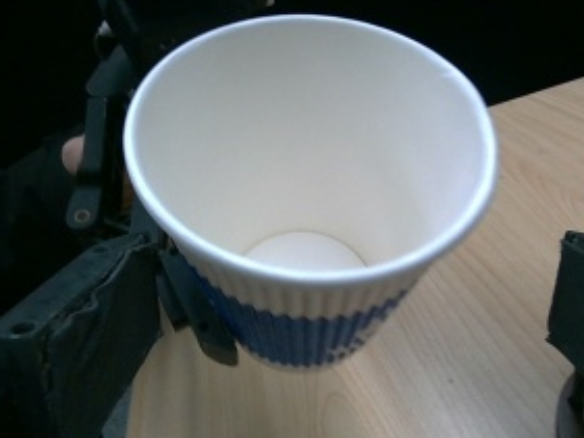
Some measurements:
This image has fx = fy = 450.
**Question:** Work out how far the surface at (x=119, y=192) is from the surface at (x=163, y=393).
a: 34.8 centimeters
b: 18.2 centimeters
**Answer:** b

**Question:** Between the surface at (x=138, y=252) and the surface at (x=549, y=239), which is at greater depth?
a: the surface at (x=549, y=239)
b: the surface at (x=138, y=252)
**Answer:** a

**Question:** Report the depth value at the surface at (x=119, y=192).
a: 26.6 centimeters
b: 6.3 centimeters
c: 10.1 centimeters
d: 16.4 centimeters
**Answer:** d

